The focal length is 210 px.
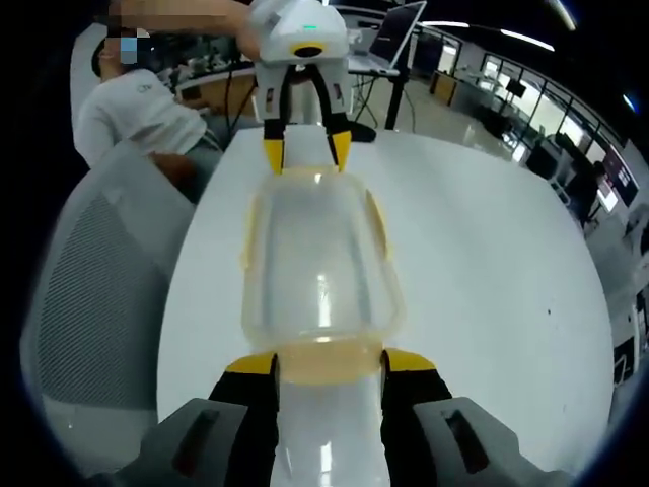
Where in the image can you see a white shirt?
(137, 112)

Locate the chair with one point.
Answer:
[91,284]

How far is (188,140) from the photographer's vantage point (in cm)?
62.2

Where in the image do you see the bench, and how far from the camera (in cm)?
[487,264], 26.9 cm

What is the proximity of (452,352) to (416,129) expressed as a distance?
109.31 inches

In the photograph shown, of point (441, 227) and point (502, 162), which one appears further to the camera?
point (502, 162)

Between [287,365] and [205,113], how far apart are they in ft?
3.565

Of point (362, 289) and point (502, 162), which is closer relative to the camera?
point (362, 289)

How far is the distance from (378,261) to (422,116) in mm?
3403

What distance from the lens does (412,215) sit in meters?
0.309

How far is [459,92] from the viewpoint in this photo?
280.2 cm

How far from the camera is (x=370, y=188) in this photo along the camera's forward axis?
0.336 meters

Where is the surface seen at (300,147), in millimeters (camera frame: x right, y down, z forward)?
(-56, -207, 396)

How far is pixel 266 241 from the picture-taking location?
9.96 inches

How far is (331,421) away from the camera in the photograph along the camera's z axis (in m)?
0.160

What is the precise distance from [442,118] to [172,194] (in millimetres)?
3885

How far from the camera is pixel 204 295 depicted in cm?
22.1

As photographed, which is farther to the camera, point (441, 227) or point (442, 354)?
point (441, 227)

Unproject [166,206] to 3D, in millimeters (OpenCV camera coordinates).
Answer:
(-236, -64, 245)

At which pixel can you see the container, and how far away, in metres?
(316, 259), 0.227 metres

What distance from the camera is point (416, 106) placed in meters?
2.843
